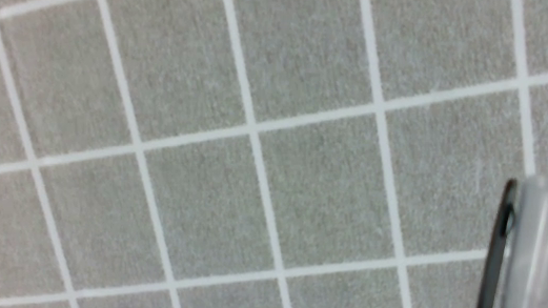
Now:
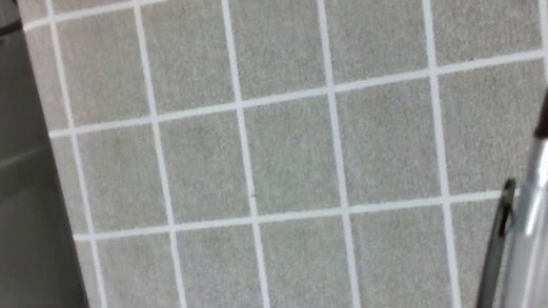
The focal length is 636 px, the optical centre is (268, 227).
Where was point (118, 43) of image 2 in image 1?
out of view
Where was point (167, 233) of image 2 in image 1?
out of view
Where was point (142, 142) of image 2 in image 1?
out of view
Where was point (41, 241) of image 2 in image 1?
out of view
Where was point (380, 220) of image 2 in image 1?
[32, 25]
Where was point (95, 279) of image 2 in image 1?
out of view
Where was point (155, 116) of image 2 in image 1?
out of view
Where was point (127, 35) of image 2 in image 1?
out of view
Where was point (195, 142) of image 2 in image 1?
out of view
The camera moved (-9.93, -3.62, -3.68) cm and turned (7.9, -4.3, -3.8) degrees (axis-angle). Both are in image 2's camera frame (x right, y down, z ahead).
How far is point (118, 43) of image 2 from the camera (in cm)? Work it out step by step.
In image 1: out of view, so can't triangulate
Estimated depth ≈ 27.4 cm
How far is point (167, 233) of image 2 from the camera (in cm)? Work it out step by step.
In image 1: out of view, so can't triangulate
Estimated depth ≈ 28.1 cm
